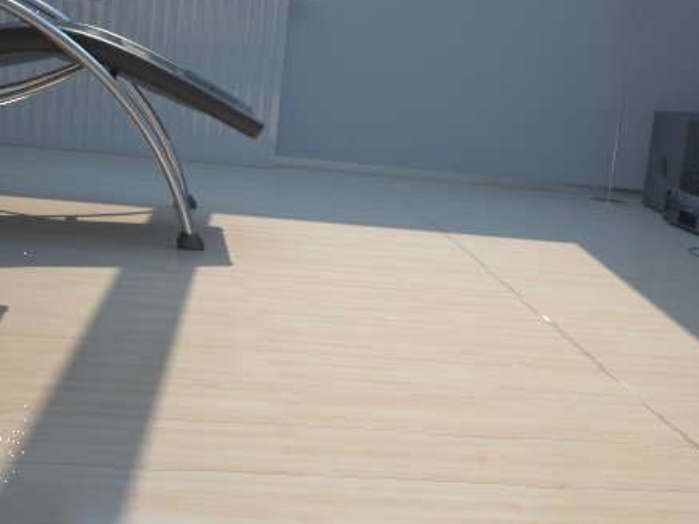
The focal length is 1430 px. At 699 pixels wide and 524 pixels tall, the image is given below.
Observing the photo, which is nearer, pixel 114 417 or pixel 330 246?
pixel 114 417

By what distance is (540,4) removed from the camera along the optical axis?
6.12 meters

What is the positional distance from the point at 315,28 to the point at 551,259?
2.08m

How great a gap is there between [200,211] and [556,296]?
135 centimetres

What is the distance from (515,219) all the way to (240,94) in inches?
54.2

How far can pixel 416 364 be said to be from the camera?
2.84 metres

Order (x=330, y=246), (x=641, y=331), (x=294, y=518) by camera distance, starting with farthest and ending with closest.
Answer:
(x=330, y=246), (x=641, y=331), (x=294, y=518)

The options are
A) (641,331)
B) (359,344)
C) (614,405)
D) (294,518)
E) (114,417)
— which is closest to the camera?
(294,518)

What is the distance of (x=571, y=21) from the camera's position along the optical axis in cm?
615

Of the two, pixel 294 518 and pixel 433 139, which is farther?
pixel 433 139

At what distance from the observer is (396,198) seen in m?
5.43

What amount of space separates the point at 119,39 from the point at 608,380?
2142mm

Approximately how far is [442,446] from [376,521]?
397mm

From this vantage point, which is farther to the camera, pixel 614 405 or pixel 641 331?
pixel 641 331

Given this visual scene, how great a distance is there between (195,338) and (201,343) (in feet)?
0.13

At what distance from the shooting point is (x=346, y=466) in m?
2.15

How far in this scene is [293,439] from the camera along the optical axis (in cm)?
226

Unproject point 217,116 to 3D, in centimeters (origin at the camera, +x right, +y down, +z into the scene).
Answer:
(-35, -39, 390)

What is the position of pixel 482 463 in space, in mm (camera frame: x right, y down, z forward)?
(210, 318, 2230)

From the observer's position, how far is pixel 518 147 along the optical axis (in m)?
6.22

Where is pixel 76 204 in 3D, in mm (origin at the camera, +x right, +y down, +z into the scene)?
(-833, -173, 4442)

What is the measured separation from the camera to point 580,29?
20.2 ft

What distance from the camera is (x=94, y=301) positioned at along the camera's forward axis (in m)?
3.12
